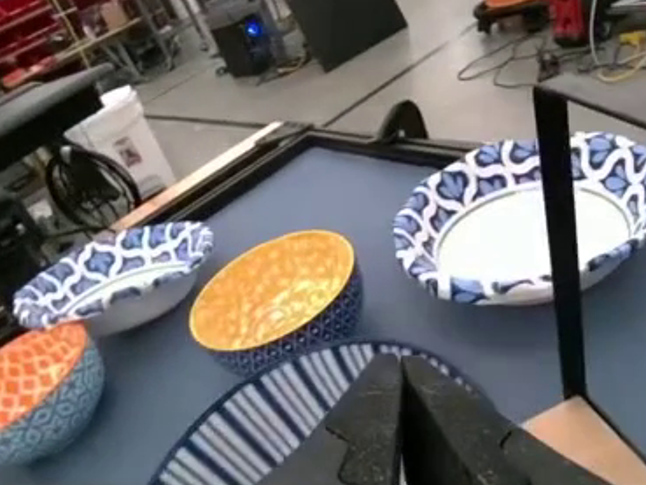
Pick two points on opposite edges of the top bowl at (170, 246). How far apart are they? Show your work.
Actual size ≈ 16.9 cm
Opposite edges: (14, 315), (209, 253)
Size in the image = √((209 − 14)² + (315 − 253)²) = 205 px
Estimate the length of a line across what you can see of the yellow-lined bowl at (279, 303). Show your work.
Actual size ≈ 11.8 cm
Opposite edges: (193, 334), (358, 269)
Size in the image = √((358 − 193)² + (334 − 269)²) = 177 px
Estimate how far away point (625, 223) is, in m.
0.377
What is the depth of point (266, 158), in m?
0.709
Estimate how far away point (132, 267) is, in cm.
59.2
